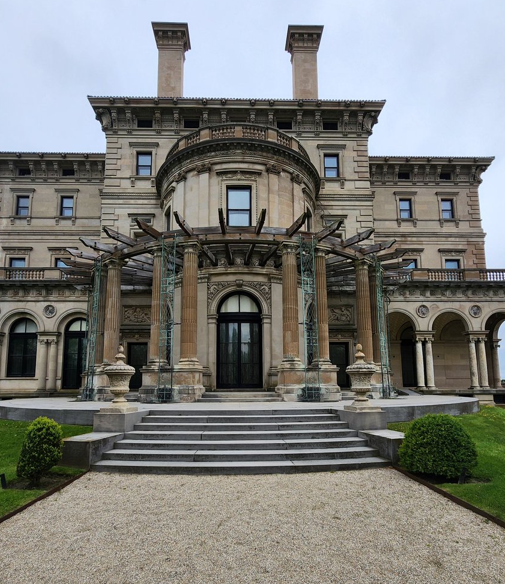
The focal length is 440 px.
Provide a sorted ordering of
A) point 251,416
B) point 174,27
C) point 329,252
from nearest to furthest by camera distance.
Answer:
1. point 251,416
2. point 329,252
3. point 174,27

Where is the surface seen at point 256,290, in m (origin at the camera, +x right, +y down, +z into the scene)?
(0.19, -0.10, 21.40)

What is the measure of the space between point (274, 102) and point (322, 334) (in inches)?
681

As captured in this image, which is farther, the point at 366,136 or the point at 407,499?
the point at 366,136

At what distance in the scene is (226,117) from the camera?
94.4 ft

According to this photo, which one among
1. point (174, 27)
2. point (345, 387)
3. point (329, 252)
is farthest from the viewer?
point (174, 27)

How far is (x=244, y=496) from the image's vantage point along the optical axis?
772cm

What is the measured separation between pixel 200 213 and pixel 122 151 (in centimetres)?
1028

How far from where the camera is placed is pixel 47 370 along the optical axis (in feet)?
88.0

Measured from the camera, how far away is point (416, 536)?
20.0ft

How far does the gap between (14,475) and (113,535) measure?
171 inches

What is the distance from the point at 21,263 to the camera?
3200cm

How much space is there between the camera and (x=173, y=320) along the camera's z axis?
1733 centimetres

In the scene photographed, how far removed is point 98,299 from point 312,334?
10143 millimetres

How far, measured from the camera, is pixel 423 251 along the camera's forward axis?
33.4 metres

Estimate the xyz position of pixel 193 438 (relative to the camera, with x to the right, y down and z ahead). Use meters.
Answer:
(-1.46, 3.62, 10.85)

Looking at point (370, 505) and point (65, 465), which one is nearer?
point (370, 505)

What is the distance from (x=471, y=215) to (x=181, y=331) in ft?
87.7

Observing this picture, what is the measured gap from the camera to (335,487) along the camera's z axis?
830cm

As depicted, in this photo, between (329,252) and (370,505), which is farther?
(329,252)

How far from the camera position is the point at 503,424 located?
557 inches

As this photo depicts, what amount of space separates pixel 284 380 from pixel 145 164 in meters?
18.3

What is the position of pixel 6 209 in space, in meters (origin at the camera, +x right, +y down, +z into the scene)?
(-18.56, -6.21, 32.26)
